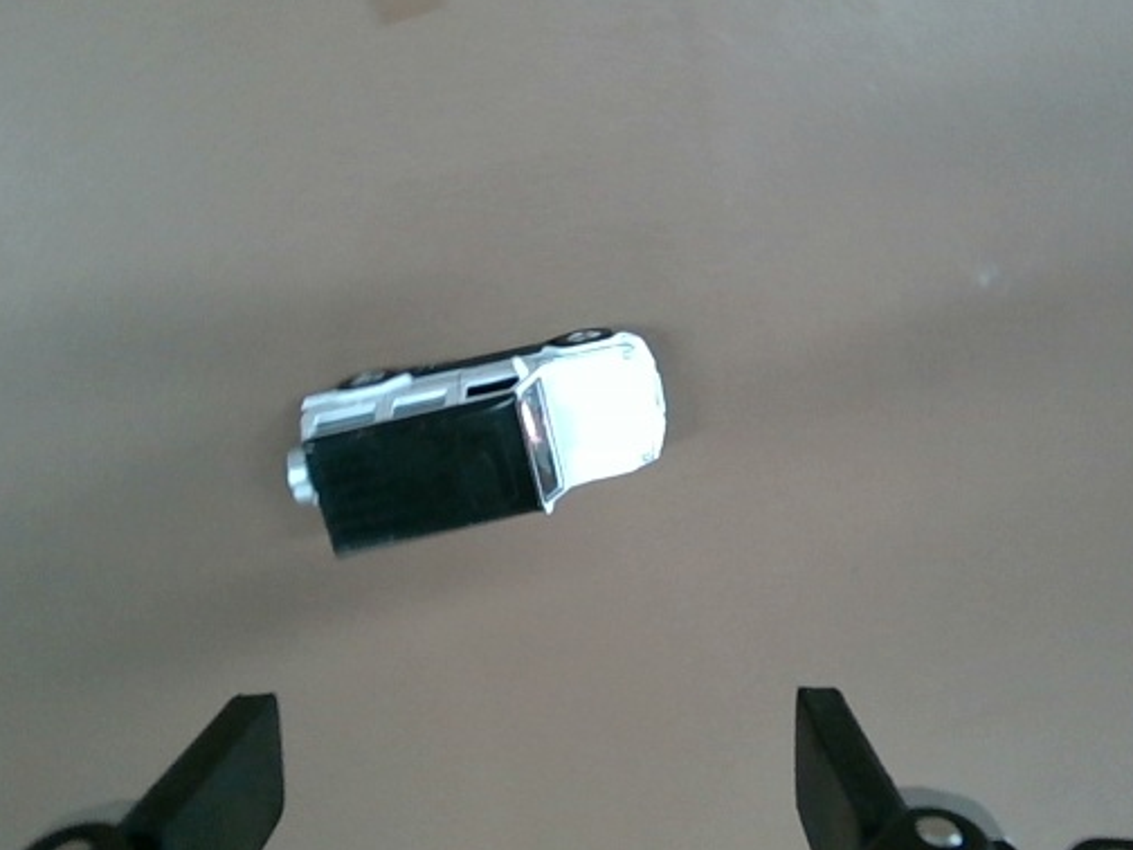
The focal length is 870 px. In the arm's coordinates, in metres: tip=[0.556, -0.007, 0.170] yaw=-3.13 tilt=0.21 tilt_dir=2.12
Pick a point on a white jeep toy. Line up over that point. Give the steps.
White jeep toy: pixel (484, 448)
Where the gripper would land: (523, 463)
Offset right in the picture ≈ -0.012 m
Offset up in the picture ≈ 0.006 m
Picture right, in the arm's axes = (cos(yaw), sin(yaw)) = (cos(-3.13), sin(-3.13)) = (-1.000, -0.012)
Picture up, in the arm's axes = (-sin(yaw), cos(yaw)) = (0.012, -1.000)
Move = offset right · picture right + offset up · picture up = -0.012 · (-1.000, -0.012) + 0.006 · (0.012, -1.000) = (0.012, -0.006) m
Goal = tip + move = (0.556, -0.007) + (0.012, -0.006) = (0.568, -0.013) m
Length of the move = √(0.012² + (-0.006)²) = 0.013 m
Lined up already (within 0.02 m)? 0.013 < 0.02, so yes
